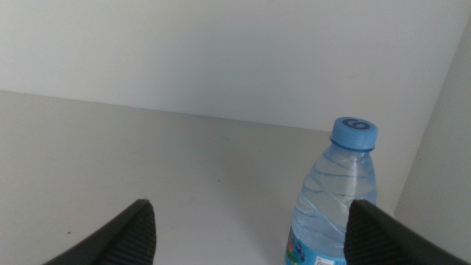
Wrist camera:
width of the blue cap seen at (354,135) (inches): 1.1
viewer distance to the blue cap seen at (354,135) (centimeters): 23.1
